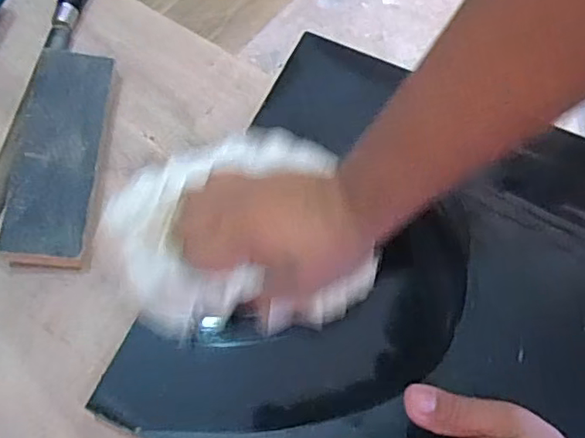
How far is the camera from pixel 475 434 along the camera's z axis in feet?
1.071

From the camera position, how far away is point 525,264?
0.428 metres

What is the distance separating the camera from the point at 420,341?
1.358 ft

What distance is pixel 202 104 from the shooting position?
499mm

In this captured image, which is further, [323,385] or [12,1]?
[12,1]

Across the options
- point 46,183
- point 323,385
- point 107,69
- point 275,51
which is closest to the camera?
point 323,385

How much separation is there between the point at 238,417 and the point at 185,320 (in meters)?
0.072

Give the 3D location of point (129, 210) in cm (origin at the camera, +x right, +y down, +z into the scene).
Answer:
(-11.5, -0.6, 41.4)

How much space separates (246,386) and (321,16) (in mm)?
950

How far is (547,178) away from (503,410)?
19.4 centimetres

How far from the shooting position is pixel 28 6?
0.535 m

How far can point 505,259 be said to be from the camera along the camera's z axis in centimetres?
42.9

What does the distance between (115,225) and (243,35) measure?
868 millimetres

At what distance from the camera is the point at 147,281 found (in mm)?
400

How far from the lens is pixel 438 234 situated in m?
0.431

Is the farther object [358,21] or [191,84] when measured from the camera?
[358,21]

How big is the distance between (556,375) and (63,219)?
365mm

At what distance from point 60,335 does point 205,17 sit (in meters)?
0.915

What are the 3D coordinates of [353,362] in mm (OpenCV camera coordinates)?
(42, 99, 406)

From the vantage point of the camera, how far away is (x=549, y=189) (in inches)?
17.48

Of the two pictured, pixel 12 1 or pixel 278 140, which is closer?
pixel 278 140

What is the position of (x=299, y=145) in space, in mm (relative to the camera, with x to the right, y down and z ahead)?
(5, -56, 447)

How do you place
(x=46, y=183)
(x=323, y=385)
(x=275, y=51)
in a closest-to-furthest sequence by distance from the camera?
(x=323, y=385), (x=46, y=183), (x=275, y=51)
